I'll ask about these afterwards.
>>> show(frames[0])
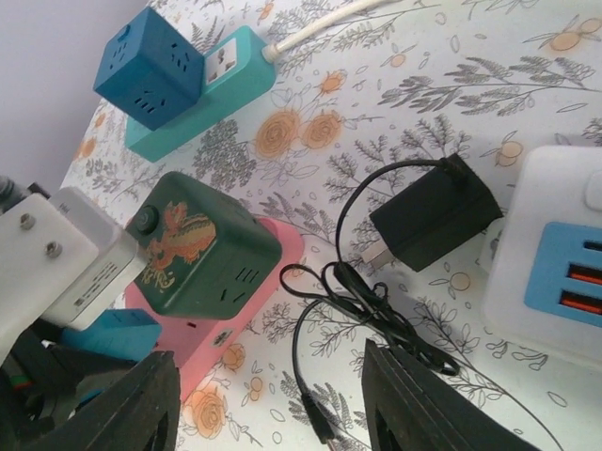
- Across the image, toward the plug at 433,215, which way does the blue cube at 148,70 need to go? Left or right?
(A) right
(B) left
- A
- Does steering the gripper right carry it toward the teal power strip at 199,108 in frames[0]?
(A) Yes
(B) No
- B
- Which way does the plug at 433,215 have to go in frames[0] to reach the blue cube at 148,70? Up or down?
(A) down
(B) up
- B
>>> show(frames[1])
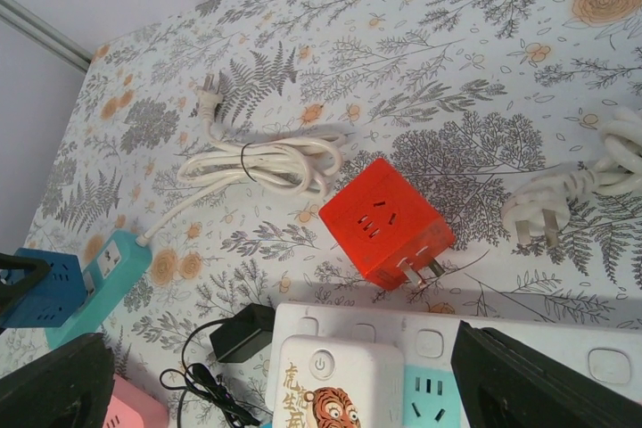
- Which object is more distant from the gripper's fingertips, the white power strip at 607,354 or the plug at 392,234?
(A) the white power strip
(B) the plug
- A
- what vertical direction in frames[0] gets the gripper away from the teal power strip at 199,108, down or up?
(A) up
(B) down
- B
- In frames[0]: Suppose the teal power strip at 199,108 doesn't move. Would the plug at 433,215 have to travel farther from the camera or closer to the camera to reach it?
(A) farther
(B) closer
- A
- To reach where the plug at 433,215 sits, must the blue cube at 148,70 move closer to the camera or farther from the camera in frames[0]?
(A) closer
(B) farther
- A
